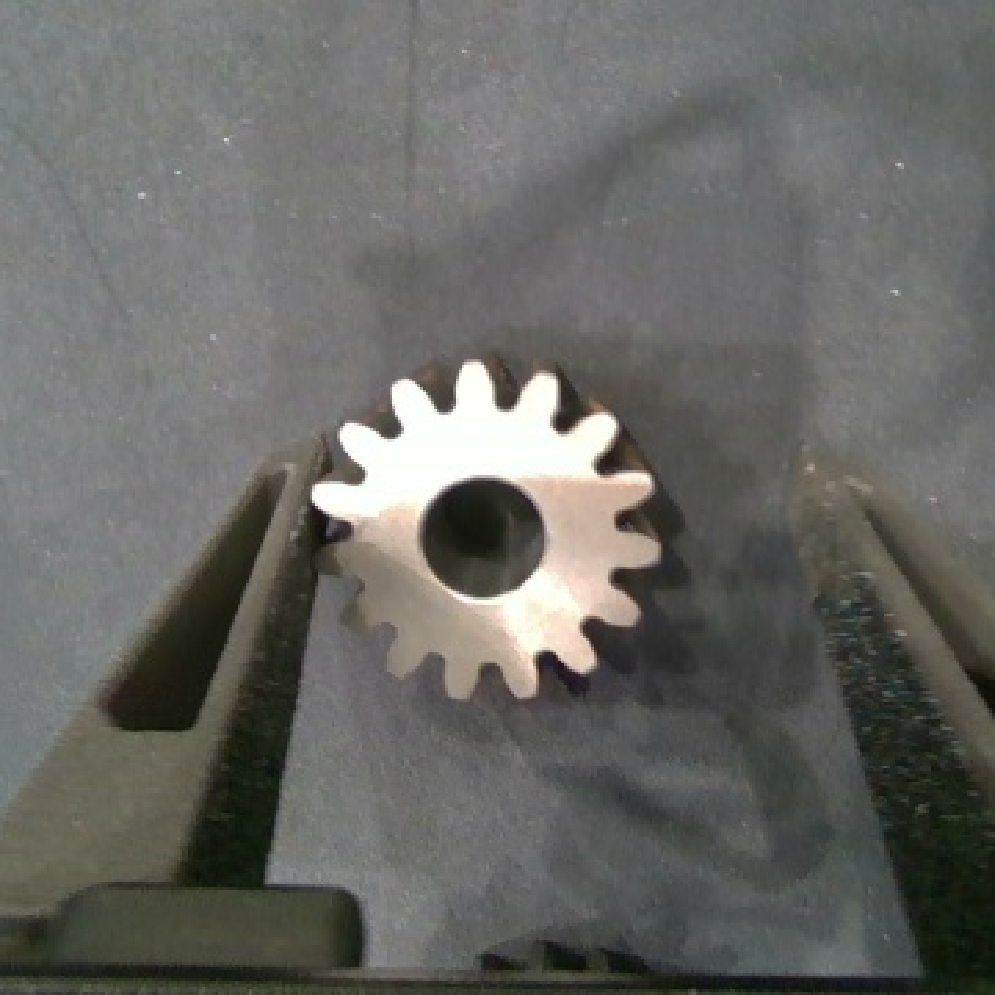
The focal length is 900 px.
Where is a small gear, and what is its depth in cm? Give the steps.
Position in the image: (460, 584)
Edges: (392, 408), (596, 663)
Size in the image = √((596 - 392)² + (663 - 408)²) = 327 px
Physical size ≈ 4.2 cm
Depth = focal length · physical size / size in the image = 900 · 4.2 / 327 = 11.6 cm
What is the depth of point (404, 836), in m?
0.15
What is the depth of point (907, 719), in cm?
8.8
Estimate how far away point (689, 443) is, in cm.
13.1
